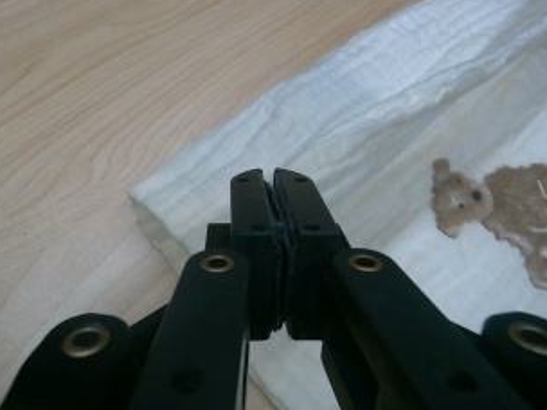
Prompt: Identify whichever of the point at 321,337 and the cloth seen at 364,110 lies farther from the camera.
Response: the cloth seen at 364,110

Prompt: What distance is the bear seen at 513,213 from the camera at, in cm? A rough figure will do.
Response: 19cm

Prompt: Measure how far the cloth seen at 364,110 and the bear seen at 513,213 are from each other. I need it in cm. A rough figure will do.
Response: 9cm

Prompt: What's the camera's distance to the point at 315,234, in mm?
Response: 85mm

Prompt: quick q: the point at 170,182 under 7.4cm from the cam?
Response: no

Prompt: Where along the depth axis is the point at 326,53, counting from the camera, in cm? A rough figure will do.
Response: 23cm

